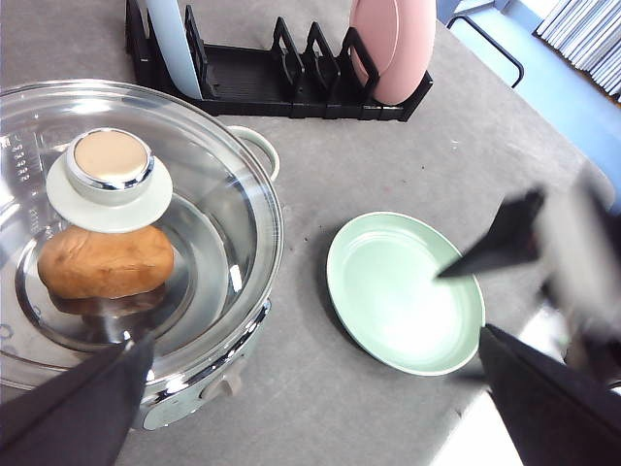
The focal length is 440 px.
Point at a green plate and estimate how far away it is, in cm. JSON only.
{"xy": [403, 291], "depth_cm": 53.0}
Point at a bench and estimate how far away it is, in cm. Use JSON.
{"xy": [369, 154], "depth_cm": 64.2}
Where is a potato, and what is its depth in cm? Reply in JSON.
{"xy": [105, 261], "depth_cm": 32.2}
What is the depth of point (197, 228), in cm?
42.7
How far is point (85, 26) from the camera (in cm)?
57.5
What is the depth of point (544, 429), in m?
0.089
